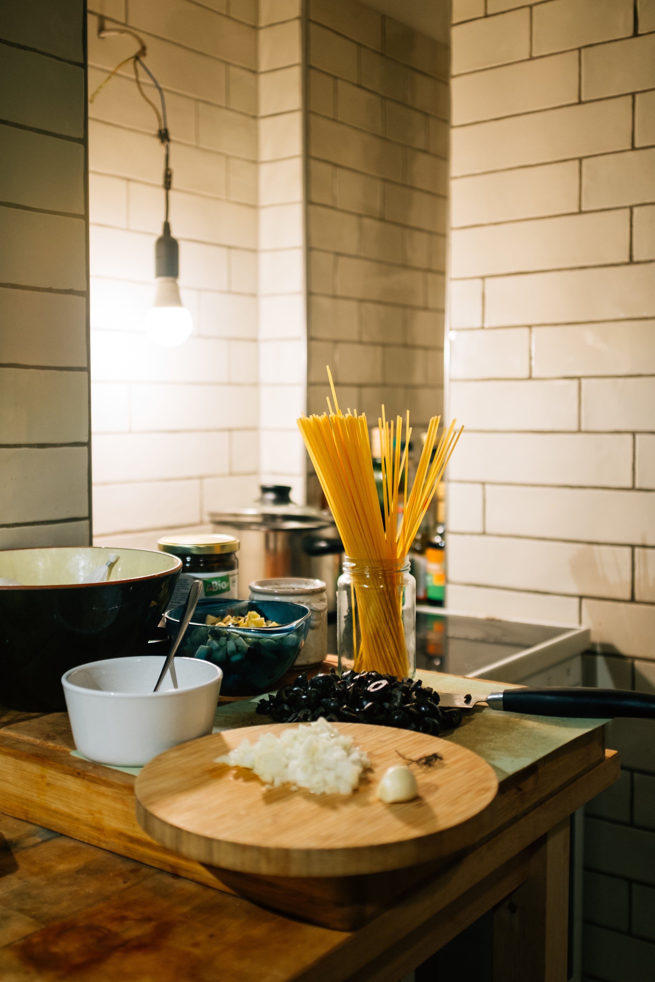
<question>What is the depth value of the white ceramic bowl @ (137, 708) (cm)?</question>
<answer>around 97.1 cm</answer>
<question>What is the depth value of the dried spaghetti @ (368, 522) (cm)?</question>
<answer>around 117.5 cm</answer>
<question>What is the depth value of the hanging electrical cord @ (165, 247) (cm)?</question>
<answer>around 187.5 cm</answer>
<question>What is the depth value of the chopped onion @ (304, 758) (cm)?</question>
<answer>around 91.4 cm</answer>
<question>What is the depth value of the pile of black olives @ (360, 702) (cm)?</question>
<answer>around 104.6 cm</answer>
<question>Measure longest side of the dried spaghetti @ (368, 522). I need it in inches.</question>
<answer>around 10.4 in</answer>
